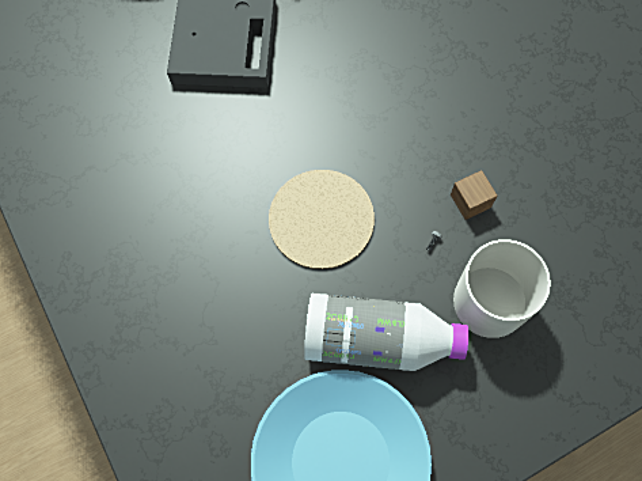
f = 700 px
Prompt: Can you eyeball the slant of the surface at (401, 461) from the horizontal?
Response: about 31°

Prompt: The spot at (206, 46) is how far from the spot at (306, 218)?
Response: about 0.21 m

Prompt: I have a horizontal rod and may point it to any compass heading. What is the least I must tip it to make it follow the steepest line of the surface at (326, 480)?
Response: about 0°

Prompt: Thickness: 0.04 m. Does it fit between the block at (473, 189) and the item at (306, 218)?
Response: yes

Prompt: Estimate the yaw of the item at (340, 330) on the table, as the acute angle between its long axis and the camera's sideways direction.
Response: about 6°

